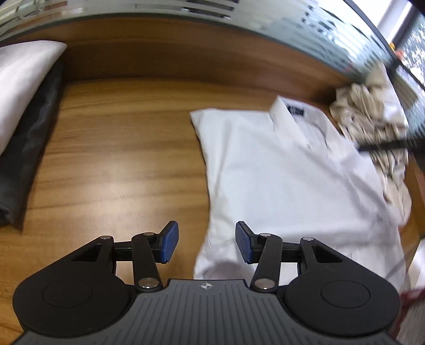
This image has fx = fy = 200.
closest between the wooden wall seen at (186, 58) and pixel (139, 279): pixel (139, 279)
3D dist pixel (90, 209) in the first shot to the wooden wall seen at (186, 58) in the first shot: 0.320 m
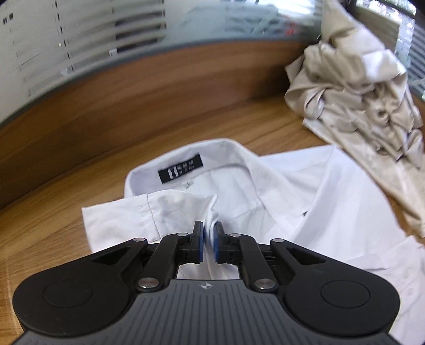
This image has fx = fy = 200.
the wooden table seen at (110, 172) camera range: 0.271 m
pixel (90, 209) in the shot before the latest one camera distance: 0.205 m
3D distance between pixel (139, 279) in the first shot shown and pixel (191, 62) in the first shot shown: 0.397 m
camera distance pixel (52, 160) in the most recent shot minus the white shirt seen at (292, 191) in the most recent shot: 0.046 m
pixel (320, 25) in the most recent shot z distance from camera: 0.318 m
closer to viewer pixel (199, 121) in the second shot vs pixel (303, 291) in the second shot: pixel (303, 291) in the second shot
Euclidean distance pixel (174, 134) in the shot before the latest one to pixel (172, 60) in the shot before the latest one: 0.169 m
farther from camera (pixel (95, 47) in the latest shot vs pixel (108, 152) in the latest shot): pixel (108, 152) in the latest shot
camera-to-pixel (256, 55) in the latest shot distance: 0.315 m
